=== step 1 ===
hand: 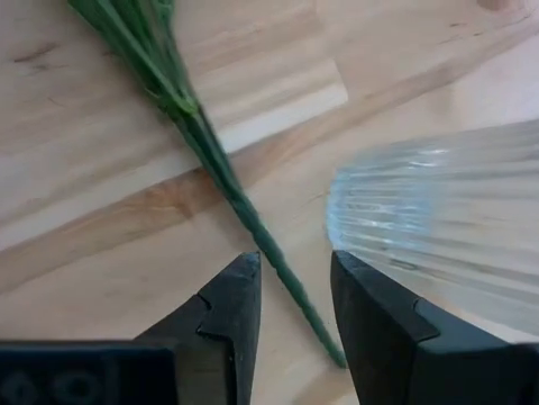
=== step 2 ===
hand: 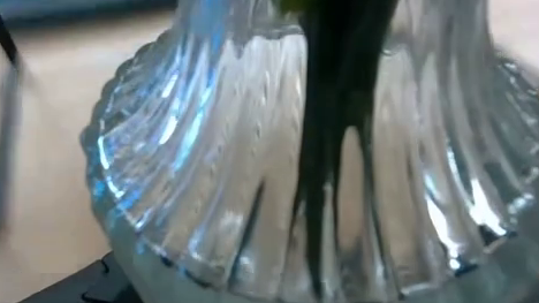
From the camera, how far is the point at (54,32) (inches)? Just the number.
14.0
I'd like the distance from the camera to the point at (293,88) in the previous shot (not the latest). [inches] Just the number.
6.1
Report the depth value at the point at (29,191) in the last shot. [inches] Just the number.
8.9
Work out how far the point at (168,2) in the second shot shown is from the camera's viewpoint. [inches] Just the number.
16.1
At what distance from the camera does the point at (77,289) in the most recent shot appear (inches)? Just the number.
2.4
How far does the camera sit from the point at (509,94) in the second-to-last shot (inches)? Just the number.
8.8
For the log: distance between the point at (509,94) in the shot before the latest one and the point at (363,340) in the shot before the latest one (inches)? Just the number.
8.5
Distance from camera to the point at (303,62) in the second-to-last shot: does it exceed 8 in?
nope
